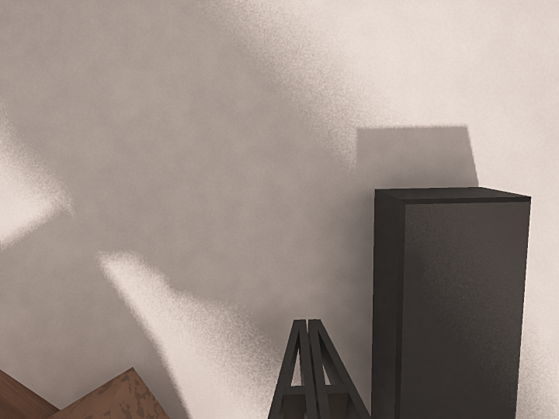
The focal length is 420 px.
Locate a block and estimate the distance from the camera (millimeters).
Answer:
[448,302], 106 millimeters

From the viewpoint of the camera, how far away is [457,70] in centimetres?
12.4

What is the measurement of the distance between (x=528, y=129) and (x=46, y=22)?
0.143 m

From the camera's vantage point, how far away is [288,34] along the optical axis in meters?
0.121

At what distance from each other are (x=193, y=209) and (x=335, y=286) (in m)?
0.050

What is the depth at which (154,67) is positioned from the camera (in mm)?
122

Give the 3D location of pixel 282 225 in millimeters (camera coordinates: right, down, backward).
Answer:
(1, 5, -130)

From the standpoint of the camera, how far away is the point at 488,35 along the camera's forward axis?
12.3 cm

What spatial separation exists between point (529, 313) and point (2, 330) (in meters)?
0.166

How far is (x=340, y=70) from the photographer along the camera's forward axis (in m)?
0.123

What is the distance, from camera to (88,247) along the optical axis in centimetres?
12.9

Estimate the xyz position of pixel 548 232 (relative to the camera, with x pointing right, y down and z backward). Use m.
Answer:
(0.084, 0.007, -0.132)

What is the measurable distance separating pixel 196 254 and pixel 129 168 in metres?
0.032

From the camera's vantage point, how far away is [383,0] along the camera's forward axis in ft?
0.396

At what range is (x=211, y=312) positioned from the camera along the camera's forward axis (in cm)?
13.3
